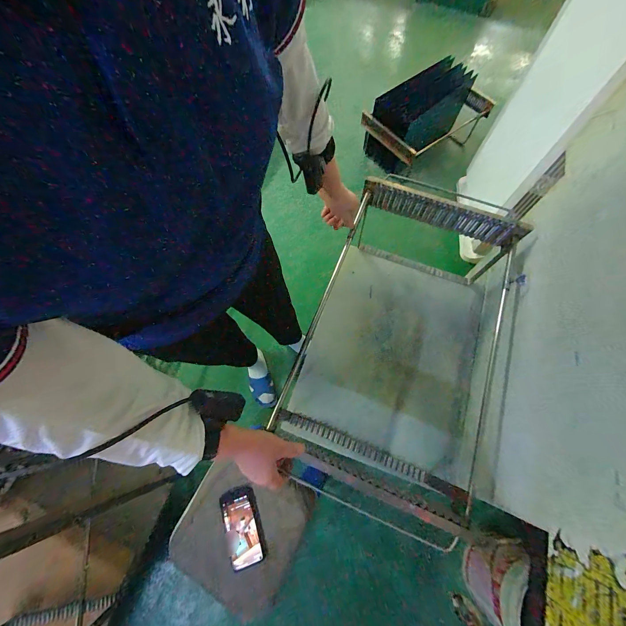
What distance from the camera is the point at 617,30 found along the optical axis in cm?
78.1

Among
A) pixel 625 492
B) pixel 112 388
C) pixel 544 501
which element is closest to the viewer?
pixel 112 388

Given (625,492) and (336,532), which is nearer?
(625,492)

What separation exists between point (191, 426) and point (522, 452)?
0.562 m

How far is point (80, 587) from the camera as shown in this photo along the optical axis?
2.800 feet

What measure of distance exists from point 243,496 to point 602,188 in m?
1.004

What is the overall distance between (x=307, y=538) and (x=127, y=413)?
61.7 centimetres

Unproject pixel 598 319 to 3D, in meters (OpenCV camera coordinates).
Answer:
(0.437, 0.010, 0.422)

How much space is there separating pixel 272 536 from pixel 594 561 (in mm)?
614

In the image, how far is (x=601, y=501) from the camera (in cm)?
33.4

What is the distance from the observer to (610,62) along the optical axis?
0.809 metres

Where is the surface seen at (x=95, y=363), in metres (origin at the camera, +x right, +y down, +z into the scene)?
(-0.207, 0.048, 0.262)

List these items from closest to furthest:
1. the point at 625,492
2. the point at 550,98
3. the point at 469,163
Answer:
the point at 625,492 < the point at 550,98 < the point at 469,163

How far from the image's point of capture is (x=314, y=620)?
1.941ft

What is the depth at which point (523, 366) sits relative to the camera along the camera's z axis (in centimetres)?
55.8

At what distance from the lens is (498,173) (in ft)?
4.498

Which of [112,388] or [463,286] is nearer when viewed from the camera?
[112,388]

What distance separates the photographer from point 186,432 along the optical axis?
326 mm

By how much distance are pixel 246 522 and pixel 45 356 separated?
2.226ft

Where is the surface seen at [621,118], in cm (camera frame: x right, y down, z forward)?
(56.2, -35.5, 50.3)

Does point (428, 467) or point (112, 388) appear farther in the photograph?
point (428, 467)

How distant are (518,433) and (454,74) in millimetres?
2020

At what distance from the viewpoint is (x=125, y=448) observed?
27.9cm
